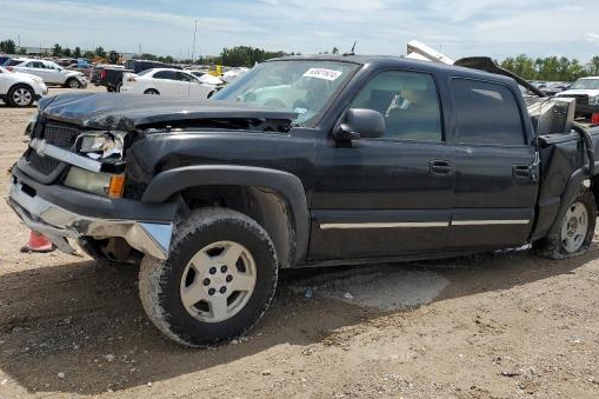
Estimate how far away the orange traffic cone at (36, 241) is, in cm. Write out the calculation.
Opposite edges: (21, 249), (55, 249)
True size ≈ 29.6 cm
Size in the image = 55 - 21 = 34 px
Focal length ≈ 590 px
Depth = focal length · true size / size in the image = 590 · 29.6 / 34 = 513.6 cm
